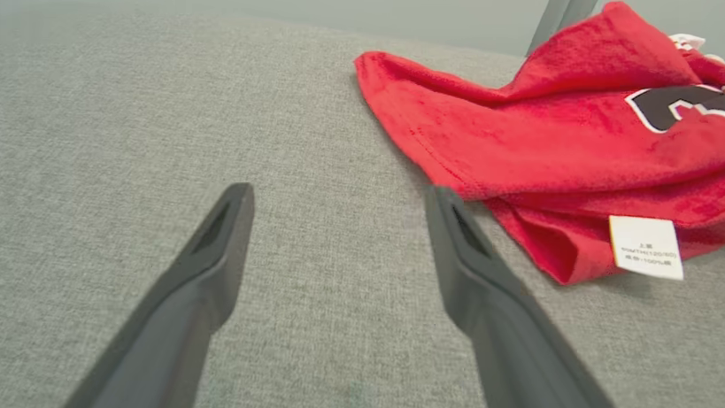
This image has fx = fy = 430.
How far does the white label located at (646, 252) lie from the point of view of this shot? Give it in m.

I'd estimate 0.186 meters.

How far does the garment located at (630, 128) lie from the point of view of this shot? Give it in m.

I'd estimate 0.236 meters.

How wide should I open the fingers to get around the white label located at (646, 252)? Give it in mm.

Best guess: 28 millimeters.

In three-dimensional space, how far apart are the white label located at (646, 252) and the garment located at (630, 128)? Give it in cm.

About 8.3 centimeters apart.

